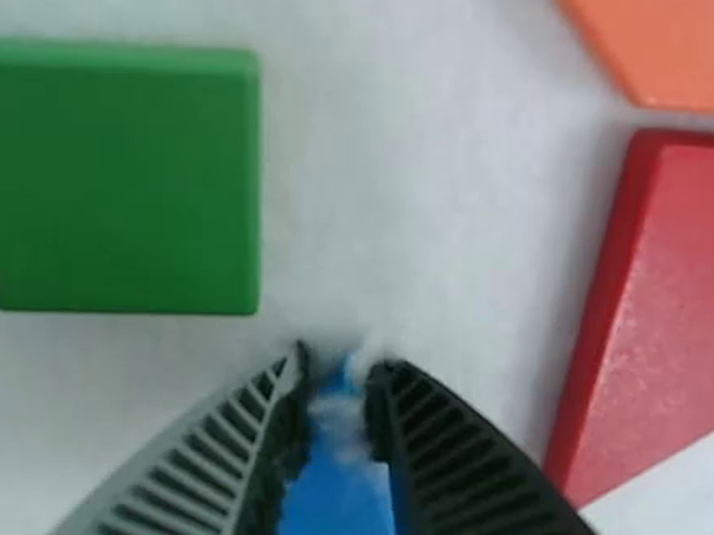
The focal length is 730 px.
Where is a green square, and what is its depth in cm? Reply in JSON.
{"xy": [116, 176], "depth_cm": 9.8}
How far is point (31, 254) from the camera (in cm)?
10.4
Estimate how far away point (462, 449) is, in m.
0.099
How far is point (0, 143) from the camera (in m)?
0.096
